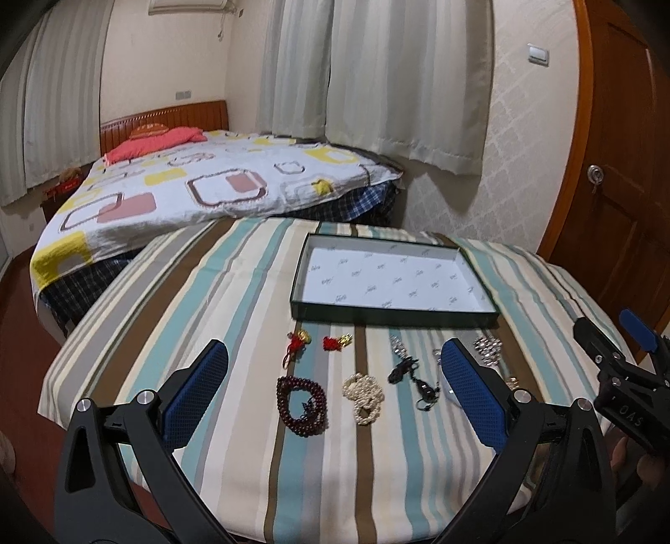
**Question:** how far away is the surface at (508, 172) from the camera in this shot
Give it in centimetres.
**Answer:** 79

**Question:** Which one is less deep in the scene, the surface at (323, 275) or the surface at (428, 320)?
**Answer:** surface at (428, 320)

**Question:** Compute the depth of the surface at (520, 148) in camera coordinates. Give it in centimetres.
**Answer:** 71

